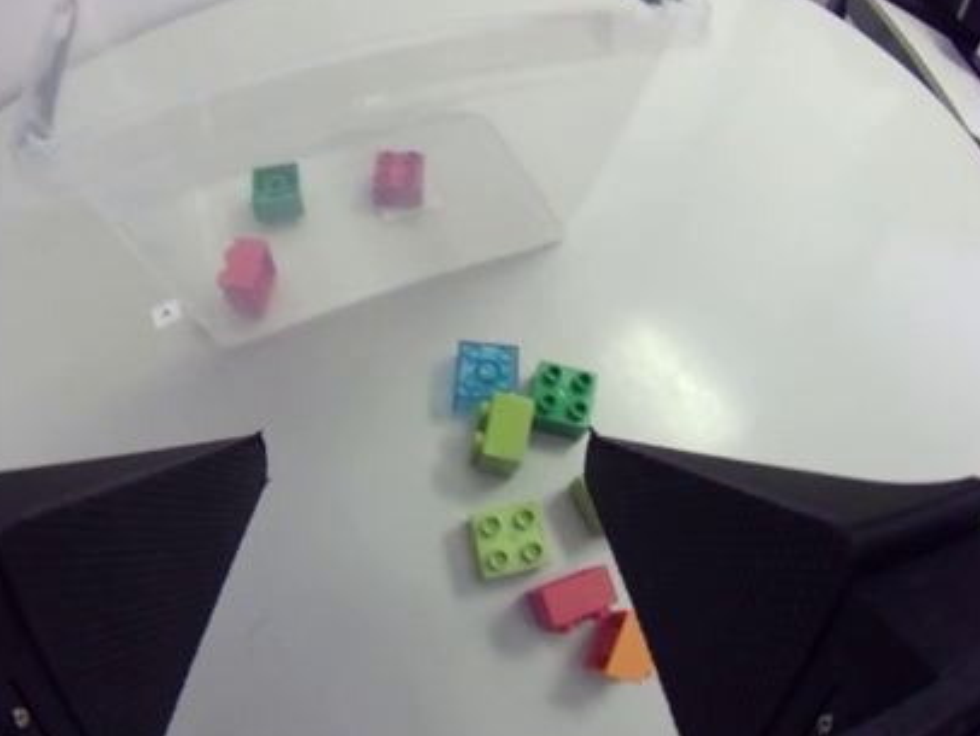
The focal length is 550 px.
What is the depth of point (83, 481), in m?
0.06
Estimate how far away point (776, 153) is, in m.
0.40
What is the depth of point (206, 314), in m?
0.26
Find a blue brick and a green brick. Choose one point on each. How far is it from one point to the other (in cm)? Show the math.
Blue brick: pixel (486, 360), depth ≈ 27.6 cm
Green brick: pixel (508, 527), depth ≈ 23.3 cm
Gap across the image ≈ 7.3 cm
Depth gap = 27.6 - 23.3 = 4.3 cm
Distance = √(gap across the image² + depth gap²) = √(7.3² + 4.3²) = 8.5 cm
